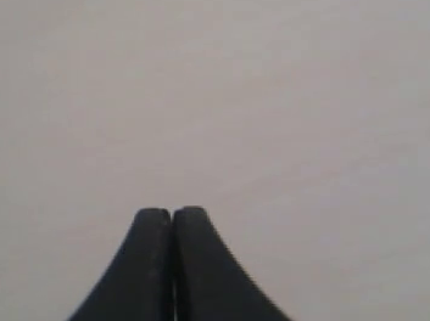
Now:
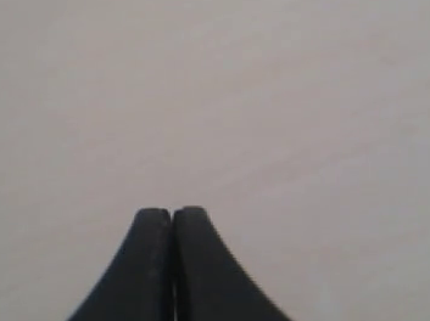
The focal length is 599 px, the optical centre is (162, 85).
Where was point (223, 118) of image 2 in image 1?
[220, 127]
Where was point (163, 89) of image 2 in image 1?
[160, 97]
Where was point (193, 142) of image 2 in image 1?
[190, 151]
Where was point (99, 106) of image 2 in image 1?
[95, 113]
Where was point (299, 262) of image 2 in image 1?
[296, 270]
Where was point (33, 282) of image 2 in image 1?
[29, 288]
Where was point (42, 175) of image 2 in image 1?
[37, 181]
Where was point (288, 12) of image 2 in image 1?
[283, 24]
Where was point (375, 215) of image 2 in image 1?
[372, 225]
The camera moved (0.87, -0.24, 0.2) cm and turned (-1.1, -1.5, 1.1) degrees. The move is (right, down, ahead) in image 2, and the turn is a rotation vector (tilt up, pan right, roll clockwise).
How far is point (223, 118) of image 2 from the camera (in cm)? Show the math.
Same point in image 1: (220, 127)
Lens distortion: small
Corrected for the turn = (220, 127) rotated by (1.1, 1.5, -1.1) degrees = (236, 114)
Disparity in x = 236 - 223 = 13 px
Pixels from centre = 236 - 162 = 74 px
Depth = (focal length · move right - pixels from centre · move ahead) / disparity = (599 · 0.87 - 74 · 0.2) / 13 = (521.13 - 14.8) / 13 = 506.33 / 13 = 38.9 cm
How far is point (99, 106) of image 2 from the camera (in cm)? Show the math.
Same point in image 1: (95, 113)
Lens distortion: small
Corrected for the turn = (95, 113) rotated by (1.1, 1.5, -1.1) degrees = (111, 103)
Disparity in x = 111 - 99 = 12 px
Pixels from centre = 111 - 162 = -51 px
Depth = (focal length · move right - pixels from centre · move ahead) / disparity = (599 · 0.87 - (-51) · 0.2) / 12 = (521.13 - (-10.2)) / 12 = 531.33 / 12 = 44.3 cm
